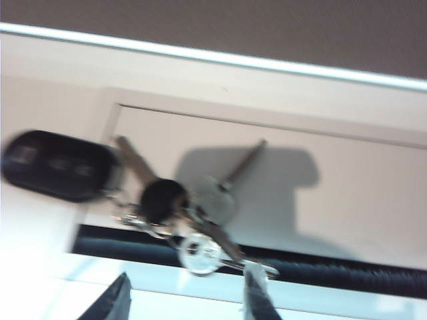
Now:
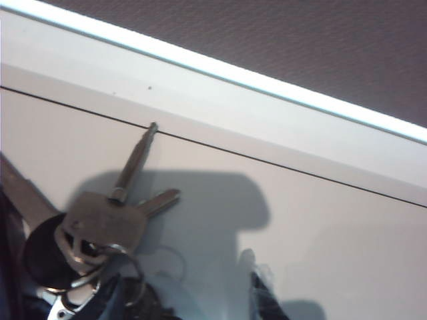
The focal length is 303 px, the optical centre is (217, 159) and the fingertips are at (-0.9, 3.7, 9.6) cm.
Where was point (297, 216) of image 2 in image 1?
[341, 174]
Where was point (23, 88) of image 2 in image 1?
[139, 104]
